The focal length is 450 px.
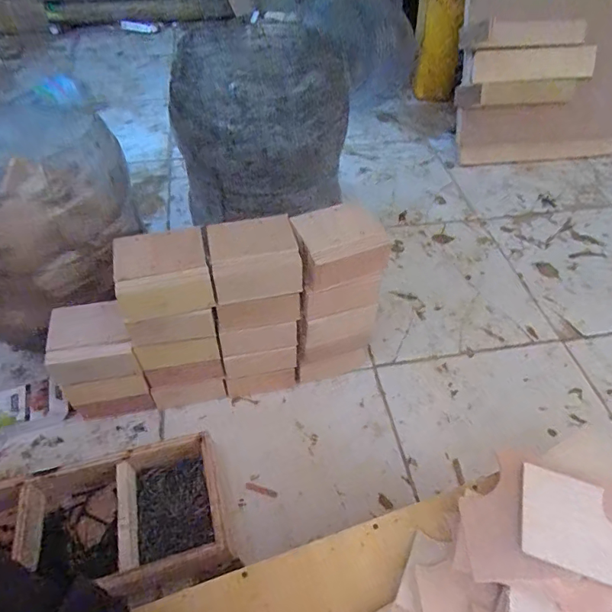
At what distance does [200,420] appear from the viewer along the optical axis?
598mm

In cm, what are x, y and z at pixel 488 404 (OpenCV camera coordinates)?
(25.2, 13.5, 62.3)

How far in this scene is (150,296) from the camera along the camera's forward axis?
0.456 meters

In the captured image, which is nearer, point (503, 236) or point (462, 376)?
point (462, 376)

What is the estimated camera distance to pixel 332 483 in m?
0.551

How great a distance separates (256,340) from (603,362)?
0.521 metres

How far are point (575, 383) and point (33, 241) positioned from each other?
2.355 ft

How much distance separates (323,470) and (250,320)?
0.212 m

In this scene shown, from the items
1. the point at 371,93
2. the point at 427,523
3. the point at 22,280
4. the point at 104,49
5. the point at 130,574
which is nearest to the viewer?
the point at 427,523

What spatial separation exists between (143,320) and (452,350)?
44.4 cm

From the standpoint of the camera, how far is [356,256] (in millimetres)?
492

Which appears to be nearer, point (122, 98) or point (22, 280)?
point (22, 280)

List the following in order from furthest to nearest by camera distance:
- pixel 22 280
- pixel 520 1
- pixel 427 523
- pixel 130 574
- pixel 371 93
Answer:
pixel 371 93 > pixel 520 1 > pixel 22 280 > pixel 130 574 > pixel 427 523

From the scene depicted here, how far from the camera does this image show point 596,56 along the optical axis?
0.942m

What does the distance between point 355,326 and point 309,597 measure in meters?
0.305

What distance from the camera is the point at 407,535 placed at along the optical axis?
1.275ft

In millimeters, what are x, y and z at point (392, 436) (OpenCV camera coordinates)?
(114, 172, 592)

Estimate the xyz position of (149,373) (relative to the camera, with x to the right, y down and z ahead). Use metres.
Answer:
(-0.186, 0.080, 0.537)

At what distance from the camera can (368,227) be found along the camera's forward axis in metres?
0.492

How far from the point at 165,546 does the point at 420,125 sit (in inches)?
41.62

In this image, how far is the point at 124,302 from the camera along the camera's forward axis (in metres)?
0.456

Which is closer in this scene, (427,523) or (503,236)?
(427,523)

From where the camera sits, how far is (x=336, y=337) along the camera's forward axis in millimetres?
580
